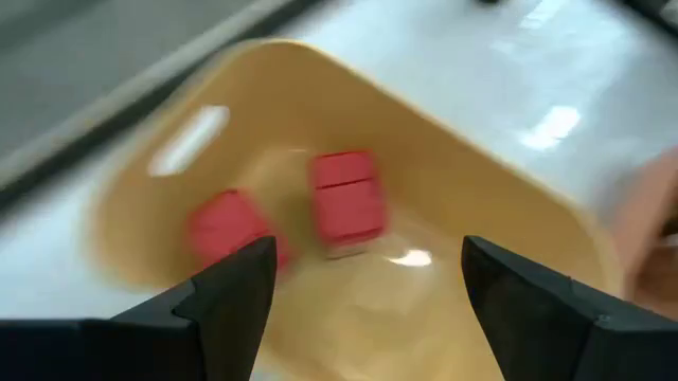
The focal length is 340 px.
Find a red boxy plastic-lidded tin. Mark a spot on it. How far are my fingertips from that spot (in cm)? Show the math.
Where the fingertips would meet: at (373, 253), depth ≈ 11.0 cm
Red boxy plastic-lidded tin: at (350, 205), depth ≈ 22.9 cm
Ahead = object depth − fingertip depth = 22.9 − 11.0 = 11.9 cm
Right of the fingertips ≈ -0.4 cm
Down from the fingertips ≈ -1.1 cm
Straight-line distance = √(ahead² + right² + down²) = √(11.9² + (-0.4)² + (-1.1)²) = 12.0 cm
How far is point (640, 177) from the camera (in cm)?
32.1
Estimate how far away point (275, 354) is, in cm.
24.1
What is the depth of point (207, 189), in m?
0.273
